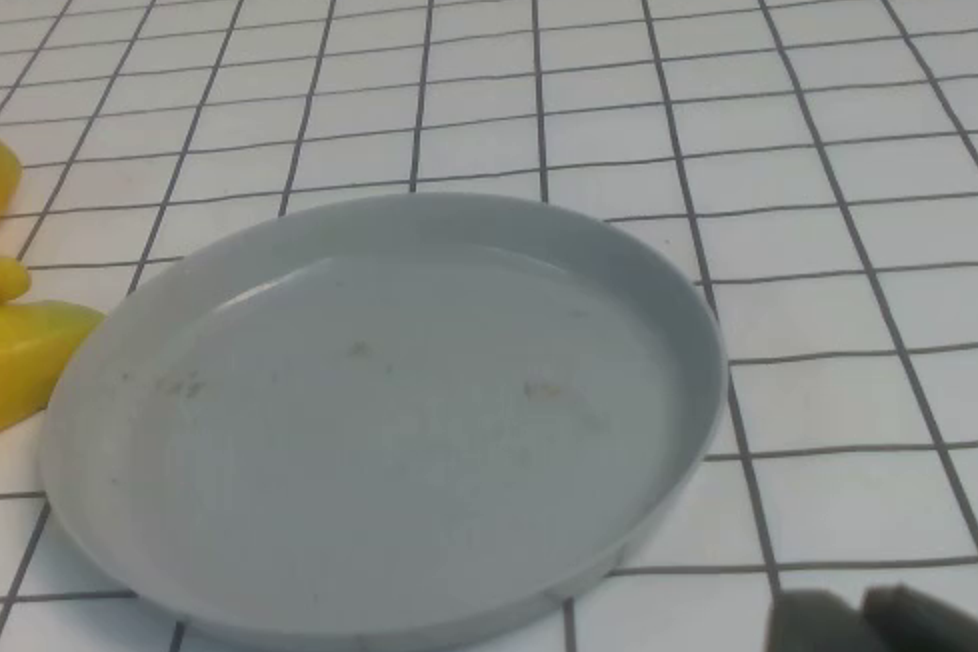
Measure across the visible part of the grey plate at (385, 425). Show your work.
Real span ≈ 18.2 cm
Edge pixels: (47, 424), (715, 424)
Span in the image = 715 − 47 = 668 px
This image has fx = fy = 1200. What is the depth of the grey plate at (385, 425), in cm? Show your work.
Depth = focal length × real span / span in the image = 1200 × 18.2 / 668 = 32.7 cm
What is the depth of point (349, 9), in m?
0.56
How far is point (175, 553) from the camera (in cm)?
31.2
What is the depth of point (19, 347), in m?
0.36
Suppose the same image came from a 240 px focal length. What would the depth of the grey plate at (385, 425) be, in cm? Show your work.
Depth = focal length × real span / span in the image = 240 × 18.2 / 668 = 6.5 cm
